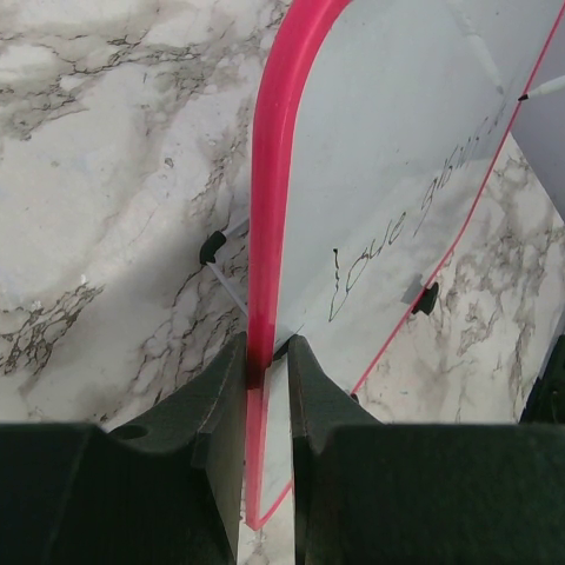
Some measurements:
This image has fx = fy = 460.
Ignoring left-right and up-down, how far ahead of the fingers along the approach axis is the whiteboard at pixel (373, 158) in meters? A rough figure will do. Digits only.

0.03

Determine the left-right offset of the whiteboard from the fingertips. Use meters. A rough figure will do.

right by 0.03

